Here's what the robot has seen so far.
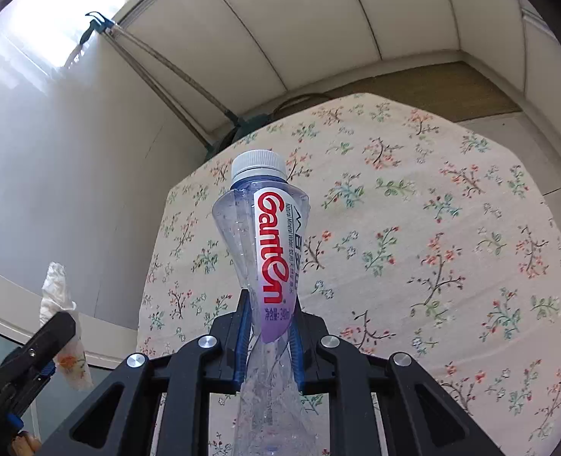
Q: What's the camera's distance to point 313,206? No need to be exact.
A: About 11in
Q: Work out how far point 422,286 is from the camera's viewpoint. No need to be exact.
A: About 7in
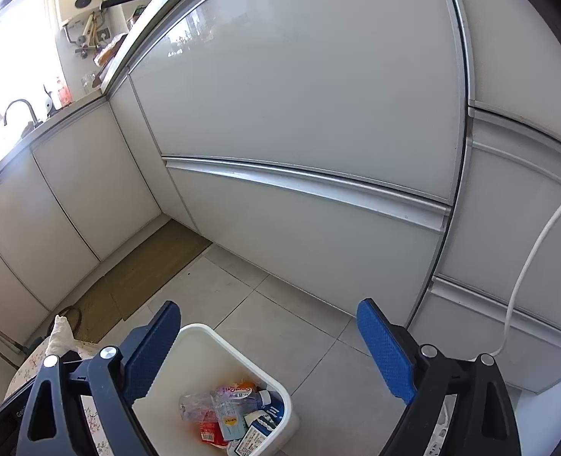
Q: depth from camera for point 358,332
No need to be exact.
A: About 21in
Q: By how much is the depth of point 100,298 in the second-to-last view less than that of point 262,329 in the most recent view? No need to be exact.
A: 8in
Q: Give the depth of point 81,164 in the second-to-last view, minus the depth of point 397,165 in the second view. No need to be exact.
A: 7in
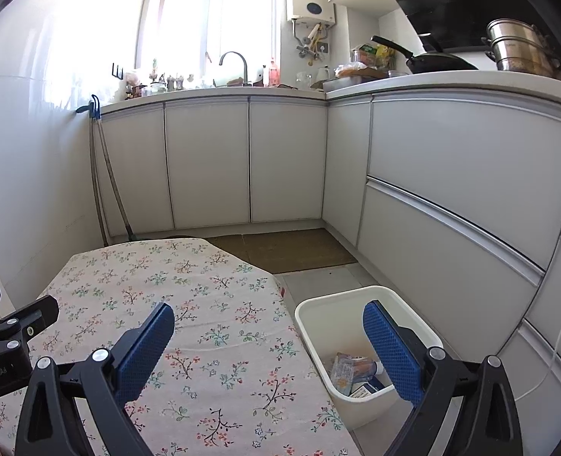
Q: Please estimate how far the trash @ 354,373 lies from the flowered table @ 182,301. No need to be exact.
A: About 16in
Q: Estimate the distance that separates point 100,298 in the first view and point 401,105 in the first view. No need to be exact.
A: About 27in
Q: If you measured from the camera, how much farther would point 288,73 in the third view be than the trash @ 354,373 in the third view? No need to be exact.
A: About 40in
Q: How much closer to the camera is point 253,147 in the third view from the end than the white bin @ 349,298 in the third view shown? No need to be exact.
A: 3in
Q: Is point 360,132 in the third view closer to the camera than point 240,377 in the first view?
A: No
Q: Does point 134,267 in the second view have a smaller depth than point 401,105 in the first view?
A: No
